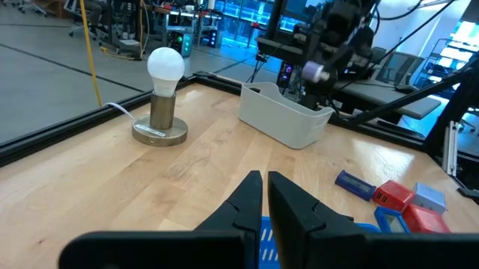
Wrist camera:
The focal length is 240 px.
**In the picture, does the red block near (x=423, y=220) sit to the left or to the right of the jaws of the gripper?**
right

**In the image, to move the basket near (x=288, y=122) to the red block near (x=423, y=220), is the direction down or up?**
down

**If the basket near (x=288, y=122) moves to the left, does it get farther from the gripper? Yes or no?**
No

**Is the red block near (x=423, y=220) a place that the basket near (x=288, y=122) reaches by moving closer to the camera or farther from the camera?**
closer

